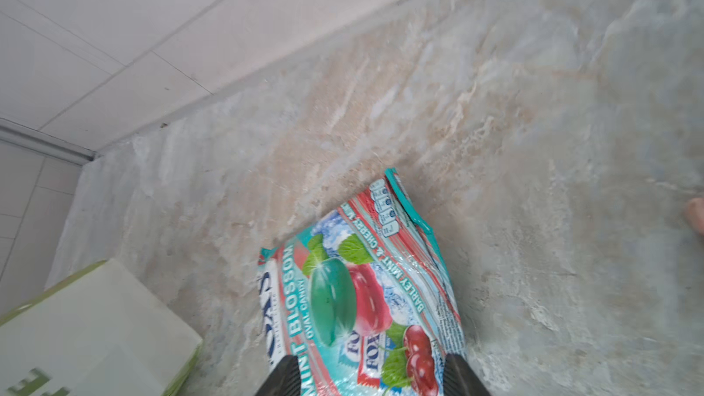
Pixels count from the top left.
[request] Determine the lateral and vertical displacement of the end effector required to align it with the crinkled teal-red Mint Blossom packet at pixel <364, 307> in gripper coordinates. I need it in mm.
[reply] left by 1, then down by 53
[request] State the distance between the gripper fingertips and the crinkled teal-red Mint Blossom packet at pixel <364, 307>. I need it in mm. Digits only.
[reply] 95
